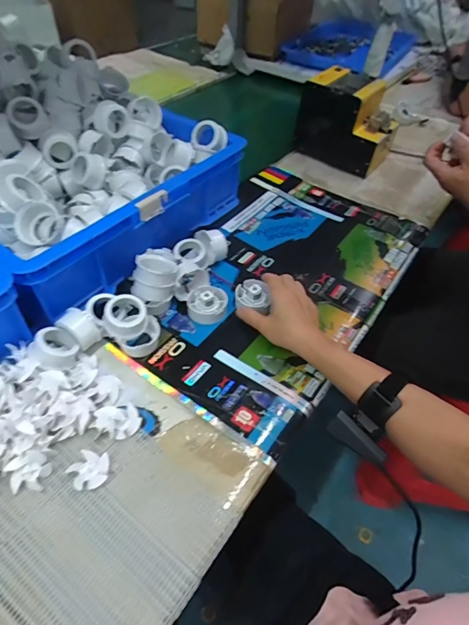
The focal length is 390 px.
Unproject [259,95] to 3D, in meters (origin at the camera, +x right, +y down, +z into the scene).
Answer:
(0.078, -0.669, 1.191)

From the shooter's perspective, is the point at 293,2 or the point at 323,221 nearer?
the point at 323,221

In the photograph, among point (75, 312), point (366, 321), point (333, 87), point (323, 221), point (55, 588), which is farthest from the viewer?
point (333, 87)

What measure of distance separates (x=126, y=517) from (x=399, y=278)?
0.498 m

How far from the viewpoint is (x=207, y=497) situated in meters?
0.383

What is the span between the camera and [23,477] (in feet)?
1.241

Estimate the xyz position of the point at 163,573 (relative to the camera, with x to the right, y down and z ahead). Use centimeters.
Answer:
(-6.3, 22.9, 33.9)

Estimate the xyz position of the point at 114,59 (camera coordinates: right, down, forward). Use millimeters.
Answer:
(-382, -809, 1235)

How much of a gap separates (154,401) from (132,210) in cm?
24.1

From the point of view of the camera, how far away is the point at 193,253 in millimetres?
618

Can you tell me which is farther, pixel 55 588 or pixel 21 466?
pixel 21 466

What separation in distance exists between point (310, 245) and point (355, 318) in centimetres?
16.8

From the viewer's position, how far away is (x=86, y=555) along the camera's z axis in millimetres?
346

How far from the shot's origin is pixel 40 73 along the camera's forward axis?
0.609m

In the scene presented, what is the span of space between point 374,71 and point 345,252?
2.094 ft

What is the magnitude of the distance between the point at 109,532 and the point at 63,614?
0.065 metres

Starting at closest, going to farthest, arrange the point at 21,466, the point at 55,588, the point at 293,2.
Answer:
1. the point at 55,588
2. the point at 21,466
3. the point at 293,2

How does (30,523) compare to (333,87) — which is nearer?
(30,523)

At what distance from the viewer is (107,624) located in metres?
0.314

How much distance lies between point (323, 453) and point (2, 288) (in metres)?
0.902

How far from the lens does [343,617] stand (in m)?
0.393

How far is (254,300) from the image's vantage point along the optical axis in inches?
21.51

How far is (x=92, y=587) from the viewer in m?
0.331
